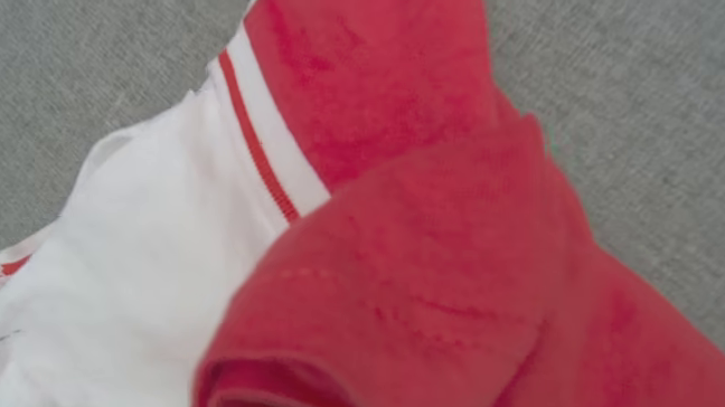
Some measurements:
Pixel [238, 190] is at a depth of 125 mm.
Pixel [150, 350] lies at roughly 128 mm from the camera.
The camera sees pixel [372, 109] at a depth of 116 mm.
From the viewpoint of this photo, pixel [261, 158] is 124 mm away.
